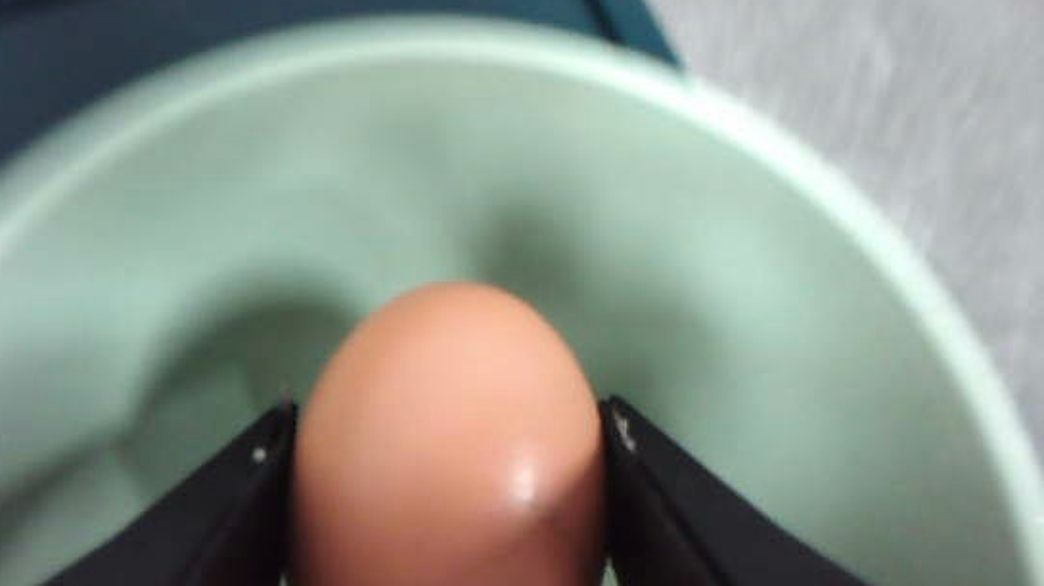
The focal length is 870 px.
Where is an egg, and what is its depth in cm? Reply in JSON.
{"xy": [451, 473], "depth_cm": 9.9}
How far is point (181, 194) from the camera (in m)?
0.118
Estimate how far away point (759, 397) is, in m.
0.134
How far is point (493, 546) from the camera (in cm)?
9.8
